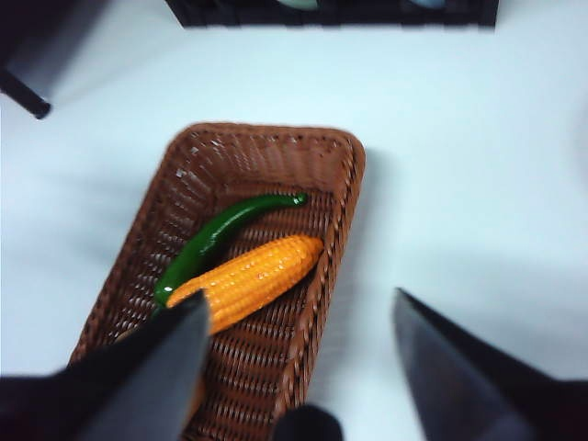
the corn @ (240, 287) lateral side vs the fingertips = Left.
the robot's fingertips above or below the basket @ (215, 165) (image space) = Below.
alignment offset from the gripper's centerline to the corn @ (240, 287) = 49 millimeters left and 95 millimeters down.
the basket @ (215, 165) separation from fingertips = 324 millimeters.
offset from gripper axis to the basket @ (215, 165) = 88 millimeters left and 30 millimeters down.
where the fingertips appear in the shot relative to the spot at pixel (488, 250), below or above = Below.
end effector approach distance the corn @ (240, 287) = 179 millimeters.
